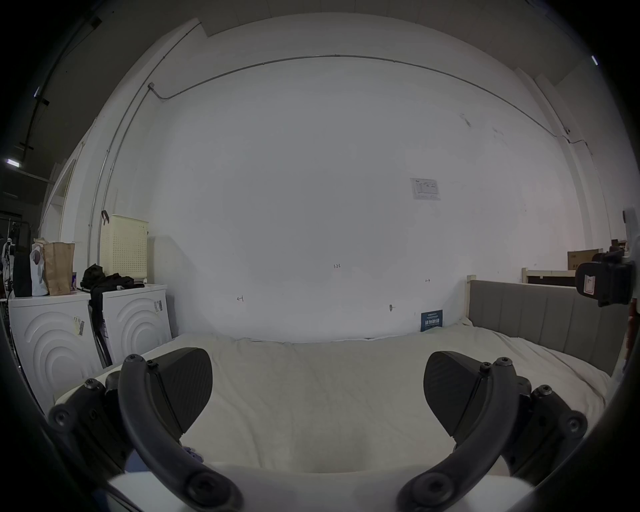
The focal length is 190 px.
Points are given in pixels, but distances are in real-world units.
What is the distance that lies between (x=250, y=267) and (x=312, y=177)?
2.375 feet

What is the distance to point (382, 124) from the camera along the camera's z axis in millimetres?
1198

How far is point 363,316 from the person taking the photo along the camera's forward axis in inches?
44.81

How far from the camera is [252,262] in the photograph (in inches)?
46.76

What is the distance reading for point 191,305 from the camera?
1194mm

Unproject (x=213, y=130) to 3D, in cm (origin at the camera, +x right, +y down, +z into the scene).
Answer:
(-94.5, -111.6, 126.0)

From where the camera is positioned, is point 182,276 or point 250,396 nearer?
point 250,396

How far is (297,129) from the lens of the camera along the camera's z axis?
1220 mm

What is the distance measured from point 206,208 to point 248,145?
576 mm

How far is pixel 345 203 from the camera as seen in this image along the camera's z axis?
118.2 centimetres

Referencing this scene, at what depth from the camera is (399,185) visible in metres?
1.175

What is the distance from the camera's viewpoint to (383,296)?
114.3 centimetres

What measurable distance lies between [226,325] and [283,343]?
0.461m

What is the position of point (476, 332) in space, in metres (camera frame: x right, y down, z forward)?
(0.928, 0.447, 0.821)

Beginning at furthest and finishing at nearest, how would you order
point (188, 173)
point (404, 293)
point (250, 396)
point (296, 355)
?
point (188, 173) > point (404, 293) > point (296, 355) > point (250, 396)

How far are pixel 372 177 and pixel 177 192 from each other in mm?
1560

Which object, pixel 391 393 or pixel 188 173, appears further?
pixel 188 173

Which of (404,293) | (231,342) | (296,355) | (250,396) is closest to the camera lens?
(250,396)

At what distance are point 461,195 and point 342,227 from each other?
990 mm

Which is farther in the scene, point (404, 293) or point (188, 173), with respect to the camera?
point (188, 173)

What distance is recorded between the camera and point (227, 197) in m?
1.218

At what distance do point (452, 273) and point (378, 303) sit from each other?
59.4cm

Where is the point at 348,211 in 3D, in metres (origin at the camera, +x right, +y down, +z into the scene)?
(0.178, -0.289, 1.179)
